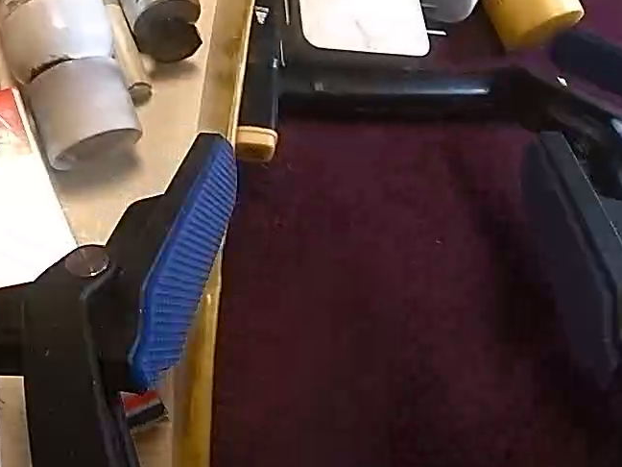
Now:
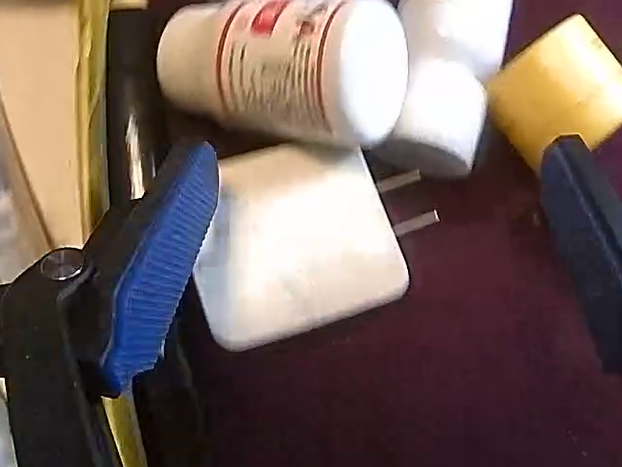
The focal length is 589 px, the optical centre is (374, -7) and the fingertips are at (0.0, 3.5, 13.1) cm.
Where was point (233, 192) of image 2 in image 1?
out of view
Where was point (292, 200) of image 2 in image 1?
out of view
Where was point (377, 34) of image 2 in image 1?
out of view
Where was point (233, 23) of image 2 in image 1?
out of view
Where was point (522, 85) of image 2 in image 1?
out of view
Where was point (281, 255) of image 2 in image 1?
[356, 7]
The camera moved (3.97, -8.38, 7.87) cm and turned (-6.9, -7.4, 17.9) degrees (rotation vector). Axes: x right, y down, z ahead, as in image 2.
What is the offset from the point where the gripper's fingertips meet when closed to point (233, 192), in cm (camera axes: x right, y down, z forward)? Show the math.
In image 1: out of view, so can't triangulate
Depth by eye ≈ 13.3 cm
Right of the camera ≈ -3.4 cm
Down from the camera ≈ 4.8 cm
From the fingertips = (right, down, depth) − fingertips = (-3.4, 4.8, 13.3) − (0.0, 3.5, 13.1) = (-3.4, 1.3, 0.2) cm
Between the fingers? maybe
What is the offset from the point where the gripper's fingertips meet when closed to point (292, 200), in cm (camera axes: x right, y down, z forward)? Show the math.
In image 1: out of view, so can't triangulate
Depth by eye ≈ 13.5 cm
Right of the camera ≈ -2.0 cm
Down from the camera ≈ 5.0 cm
From the fingertips = (right, down, depth) − fingertips = (-2.0, 5.0, 13.5) − (0.0, 3.5, 13.1) = (-2.0, 1.5, 0.4) cm
Between the fingers? maybe
